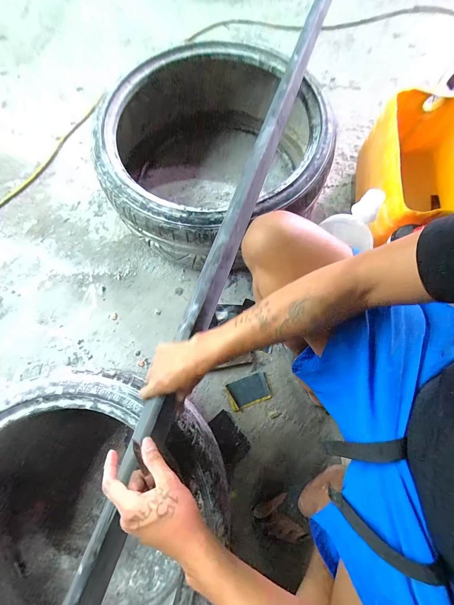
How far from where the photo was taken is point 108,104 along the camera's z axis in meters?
0.665

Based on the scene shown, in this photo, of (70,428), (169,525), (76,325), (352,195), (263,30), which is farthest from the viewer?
(263,30)

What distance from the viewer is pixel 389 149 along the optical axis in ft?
2.345

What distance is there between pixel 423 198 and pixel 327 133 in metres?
0.473

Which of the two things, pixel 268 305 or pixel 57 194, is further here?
pixel 57 194

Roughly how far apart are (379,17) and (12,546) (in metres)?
1.915

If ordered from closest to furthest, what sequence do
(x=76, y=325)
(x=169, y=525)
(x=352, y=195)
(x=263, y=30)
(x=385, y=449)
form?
(x=169, y=525), (x=385, y=449), (x=76, y=325), (x=352, y=195), (x=263, y=30)

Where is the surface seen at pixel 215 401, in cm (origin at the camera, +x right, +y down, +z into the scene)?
(-3.1, 27.1, 70.7)

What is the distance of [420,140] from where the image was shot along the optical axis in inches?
27.61

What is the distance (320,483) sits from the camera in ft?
1.828

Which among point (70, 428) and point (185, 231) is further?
point (70, 428)

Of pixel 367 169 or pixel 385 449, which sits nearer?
pixel 385 449

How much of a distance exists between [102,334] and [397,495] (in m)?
0.743

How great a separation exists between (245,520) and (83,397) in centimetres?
45.5

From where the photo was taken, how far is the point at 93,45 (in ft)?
3.684

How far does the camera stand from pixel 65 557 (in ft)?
2.024

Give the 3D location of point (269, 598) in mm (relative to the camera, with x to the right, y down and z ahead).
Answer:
(45, 309, 271)

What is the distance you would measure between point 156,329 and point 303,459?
52.2cm

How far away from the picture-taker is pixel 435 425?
30.4 centimetres

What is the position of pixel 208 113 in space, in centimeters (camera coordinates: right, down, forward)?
(-6.6, -68.7, 94.0)

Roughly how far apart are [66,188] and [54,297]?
0.381 metres

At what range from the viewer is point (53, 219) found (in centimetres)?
85.6

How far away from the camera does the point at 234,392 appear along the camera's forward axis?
0.715 metres
